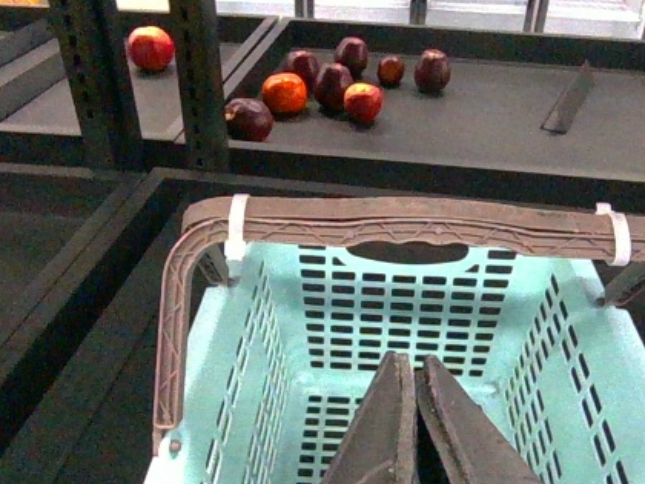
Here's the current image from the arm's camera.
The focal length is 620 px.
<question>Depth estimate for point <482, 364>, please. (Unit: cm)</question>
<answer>~58.2 centimeters</answer>
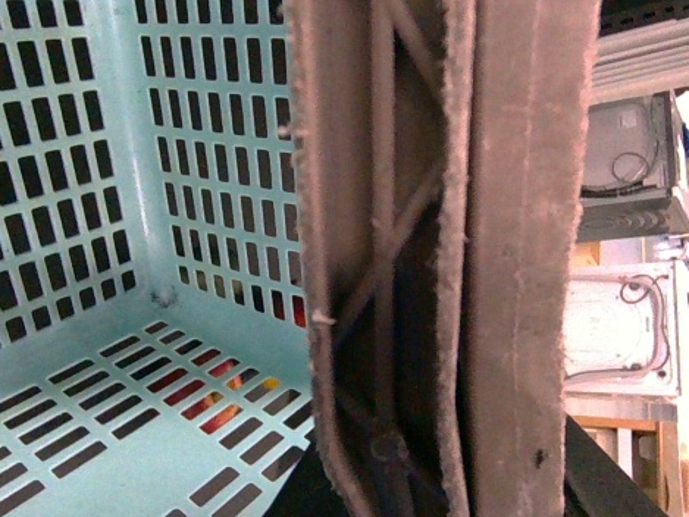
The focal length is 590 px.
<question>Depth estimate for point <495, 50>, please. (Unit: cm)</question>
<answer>~6.5 centimeters</answer>
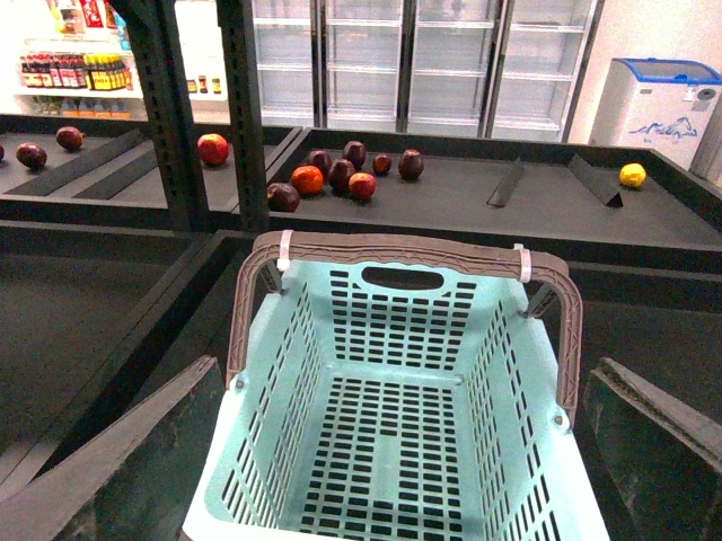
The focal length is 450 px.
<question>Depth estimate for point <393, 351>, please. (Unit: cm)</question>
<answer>~64.0 centimeters</answer>
